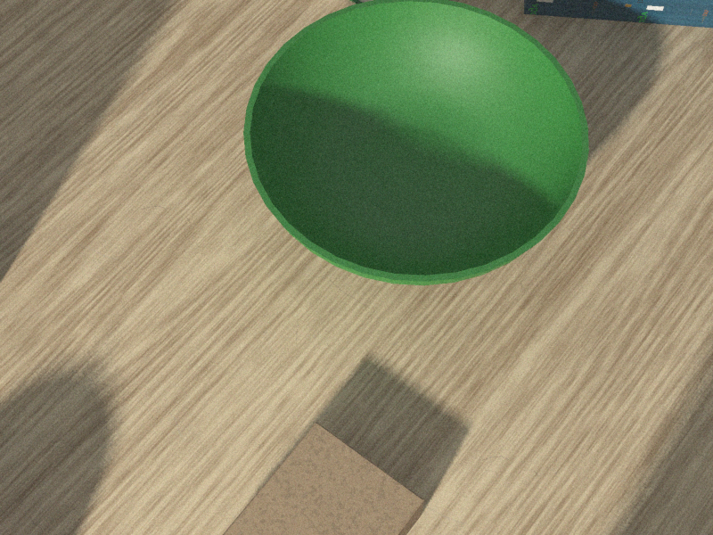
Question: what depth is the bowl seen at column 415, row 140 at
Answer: 59.3 centimeters

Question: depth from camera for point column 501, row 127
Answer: 58.8 centimeters

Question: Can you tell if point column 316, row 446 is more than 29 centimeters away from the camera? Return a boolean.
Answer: true

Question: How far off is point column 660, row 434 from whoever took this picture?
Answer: 52.5 centimeters

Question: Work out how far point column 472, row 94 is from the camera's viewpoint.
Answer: 59.5 centimeters

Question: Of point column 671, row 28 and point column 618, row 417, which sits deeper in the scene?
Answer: point column 671, row 28

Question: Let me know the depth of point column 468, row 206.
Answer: 57.5 centimeters

